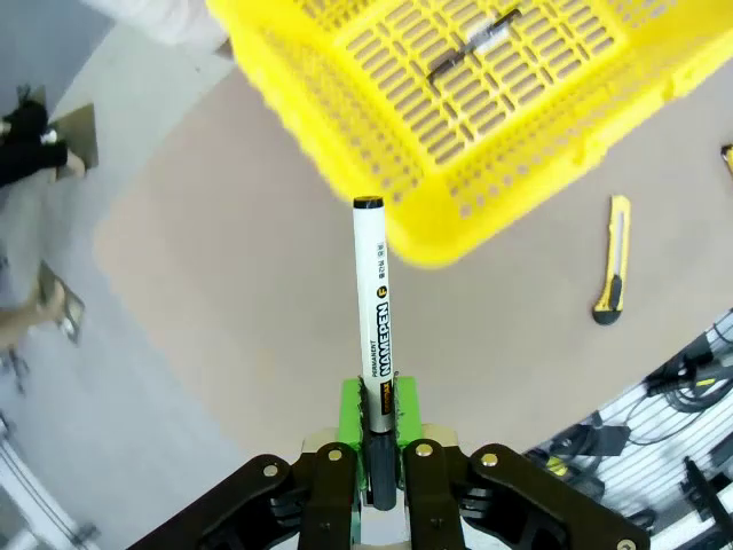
Guess how far the spot at x=465, y=158 is from the lens. Use a full sentence. Answer: The range from the camera to the spot at x=465, y=158 is 400 millimeters.
Find the distance between the marker seen at x=375, y=311 and the camera. Use a full sentence. Answer: The distance between the lens and the marker seen at x=375, y=311 is 126 millimeters.
If I'm looking through this camera, how far away is the spot at x=206, y=463? Use a full sentence. Answer: The photo places the spot at x=206, y=463 at a depth of 1835 millimeters.
depth check: the spot at x=402, y=308 vs the spot at x=58, y=528, which is farther
Use a full sentence. Answer: In terms of distance to the camera, between the spot at x=402, y=308 and the spot at x=58, y=528 the larger belongs to the spot at x=58, y=528.
What's the range from the camera to the spot at x=649, y=264? Use a full sentence. Answer: By my estimate, the spot at x=649, y=264 is 400 millimeters from the camera.
Which is the closer of the two, the spot at x=537, y=322 or the spot at x=80, y=249? Use a full sentence. Answer: Of the spot at x=537, y=322 and the spot at x=80, y=249, the one in front from the camera's view is the spot at x=537, y=322.
